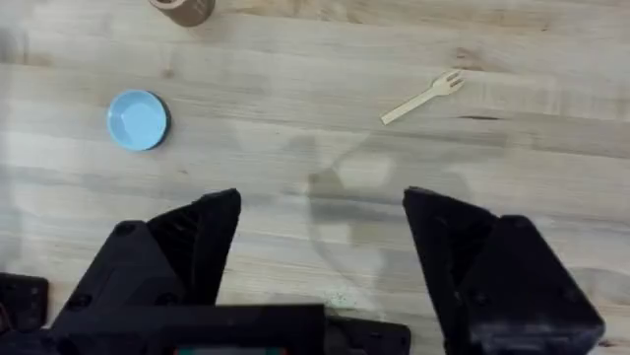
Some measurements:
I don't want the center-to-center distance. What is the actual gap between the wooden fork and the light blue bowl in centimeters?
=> 27.7 centimetres
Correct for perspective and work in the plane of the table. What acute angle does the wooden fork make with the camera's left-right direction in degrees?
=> 27 degrees
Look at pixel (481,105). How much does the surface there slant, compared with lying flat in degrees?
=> 0 degrees
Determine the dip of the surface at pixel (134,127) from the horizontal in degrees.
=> 2 degrees
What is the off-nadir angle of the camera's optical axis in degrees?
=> 5 degrees
